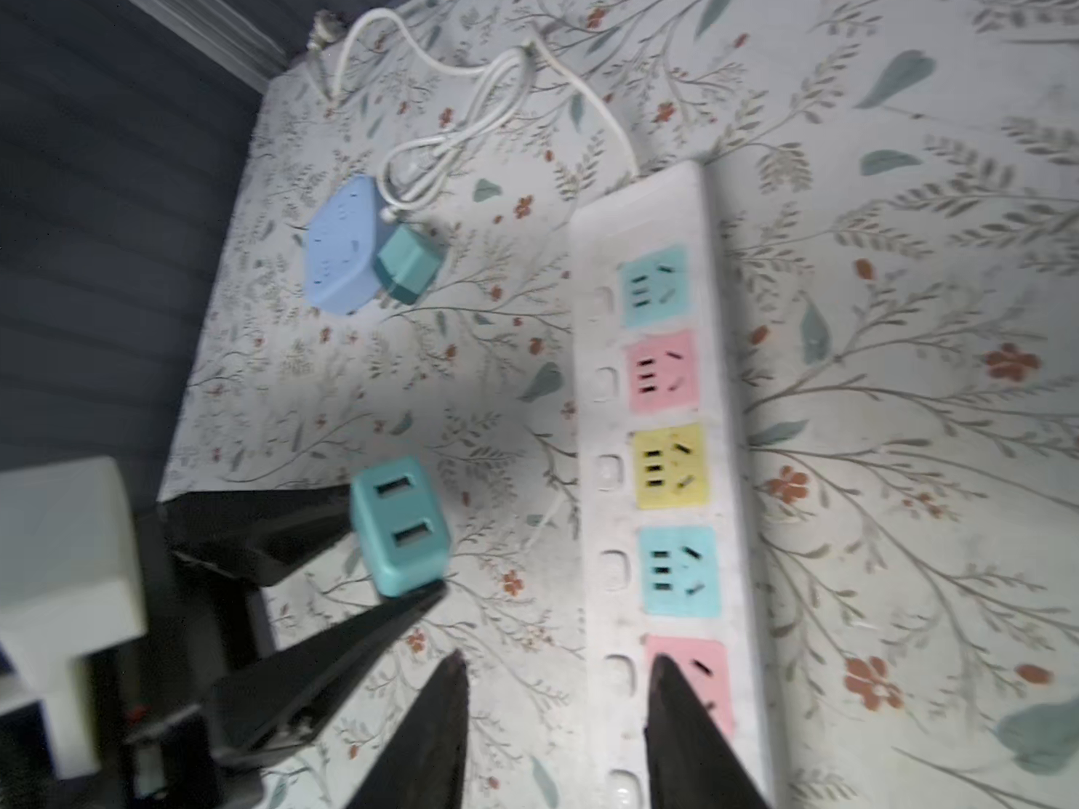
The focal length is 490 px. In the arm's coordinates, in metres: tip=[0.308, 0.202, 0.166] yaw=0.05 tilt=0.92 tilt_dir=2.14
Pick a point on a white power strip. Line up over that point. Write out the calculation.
White power strip: pixel (667, 557)
Spot straight below the gripper: (724, 618)
Gap right in the picture: about -0.022 m
Gap up in the picture: about 0.022 m
Picture right, in the arm's axes = (cos(yaw), sin(yaw)) = (cos(0.05), sin(0.05)) = (0.999, 0.050)
Picture up, in the arm's axes = (-sin(yaw), cos(yaw)) = (-0.050, 0.999)
Move = gap right * picture right + gap up * picture up = -0.022 * (0.999, 0.050) + 0.022 * (-0.050, 0.999) = (-0.023, 0.021) m
Goal = tip + move = (0.308, 0.202) + (-0.023, 0.021) = (0.285, 0.223) m
Distance to move = sqrt((-0.023)^2 + 0.021^2) = 0.031 m
Lined up already (within 0.02 m)? 0.031 >= 0.02, so no
